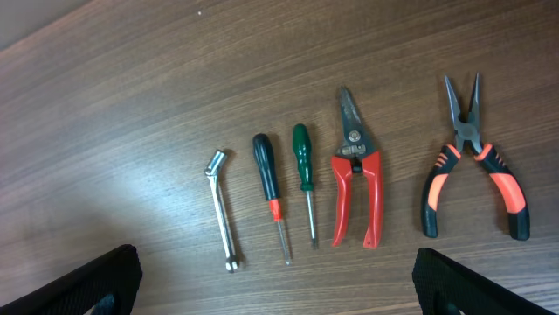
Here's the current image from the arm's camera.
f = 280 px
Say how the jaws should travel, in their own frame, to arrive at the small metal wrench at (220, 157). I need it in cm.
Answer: left 6.9, down 7.0 and forward 23.6
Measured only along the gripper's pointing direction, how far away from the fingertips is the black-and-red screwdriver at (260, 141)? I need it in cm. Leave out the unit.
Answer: 22.7
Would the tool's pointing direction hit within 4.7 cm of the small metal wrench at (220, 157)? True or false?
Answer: false
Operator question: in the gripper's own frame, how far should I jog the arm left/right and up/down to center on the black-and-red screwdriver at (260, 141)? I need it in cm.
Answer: left 2.0 and down 4.7
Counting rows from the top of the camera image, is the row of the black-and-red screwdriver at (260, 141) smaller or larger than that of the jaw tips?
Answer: smaller
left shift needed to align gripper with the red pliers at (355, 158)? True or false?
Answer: false
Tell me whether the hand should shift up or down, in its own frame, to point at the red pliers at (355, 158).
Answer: down
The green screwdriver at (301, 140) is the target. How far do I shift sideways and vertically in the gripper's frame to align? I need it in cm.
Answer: right 2.6 and down 4.2
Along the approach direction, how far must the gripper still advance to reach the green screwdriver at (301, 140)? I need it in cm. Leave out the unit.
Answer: 21.7
